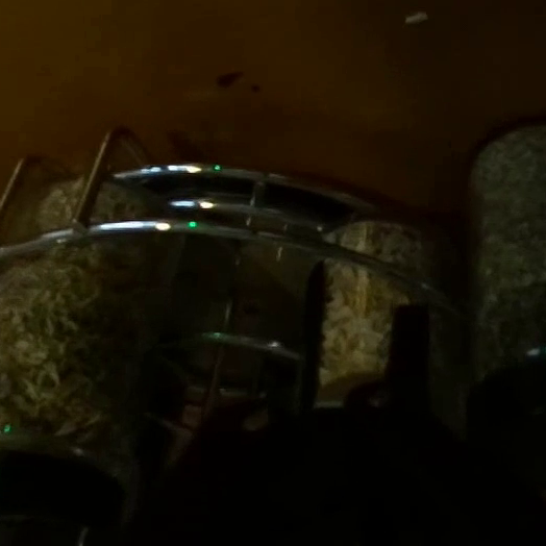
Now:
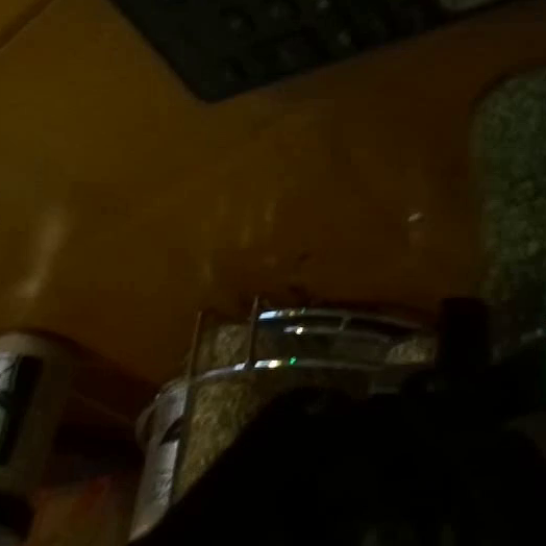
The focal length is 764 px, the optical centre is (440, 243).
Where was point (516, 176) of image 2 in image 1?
moved
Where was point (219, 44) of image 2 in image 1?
out of view
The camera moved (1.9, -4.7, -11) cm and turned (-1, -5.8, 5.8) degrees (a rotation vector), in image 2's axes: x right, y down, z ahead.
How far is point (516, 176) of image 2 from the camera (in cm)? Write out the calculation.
In image 1: it moved, so can't triangulate
Estimated depth ≈ 18.0 cm
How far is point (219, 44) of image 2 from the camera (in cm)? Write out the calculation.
In image 1: out of view, so can't triangulate
Estimated depth ≈ 20.9 cm
